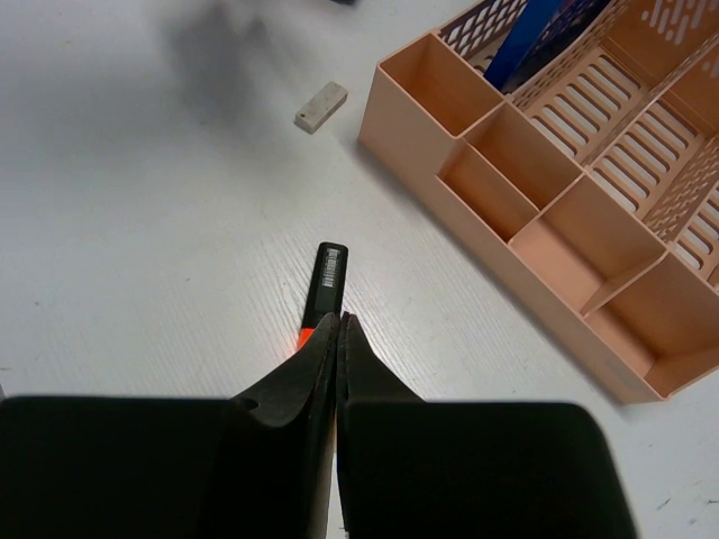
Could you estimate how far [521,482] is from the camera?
30 millimetres

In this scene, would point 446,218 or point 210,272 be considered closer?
point 210,272

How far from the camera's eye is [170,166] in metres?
0.362

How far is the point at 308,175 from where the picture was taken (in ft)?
1.251

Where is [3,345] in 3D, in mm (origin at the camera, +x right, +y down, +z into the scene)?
(-241, 47, 295)

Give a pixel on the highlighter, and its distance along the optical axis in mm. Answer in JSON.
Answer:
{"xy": [327, 275], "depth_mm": 338}

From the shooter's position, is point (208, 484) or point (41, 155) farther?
point (41, 155)

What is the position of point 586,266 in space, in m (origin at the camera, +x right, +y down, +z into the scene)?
(0.191, -0.008, 0.368)

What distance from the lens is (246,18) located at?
43.1 cm

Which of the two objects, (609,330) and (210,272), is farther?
(609,330)

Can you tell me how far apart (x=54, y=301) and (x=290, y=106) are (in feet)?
0.822

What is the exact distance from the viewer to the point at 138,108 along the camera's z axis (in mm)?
376

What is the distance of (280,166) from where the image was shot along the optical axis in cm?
38.0

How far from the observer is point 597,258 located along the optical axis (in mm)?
362

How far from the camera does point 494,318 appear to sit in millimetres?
364

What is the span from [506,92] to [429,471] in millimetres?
397

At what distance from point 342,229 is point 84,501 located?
0.343m

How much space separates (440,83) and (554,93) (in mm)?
172
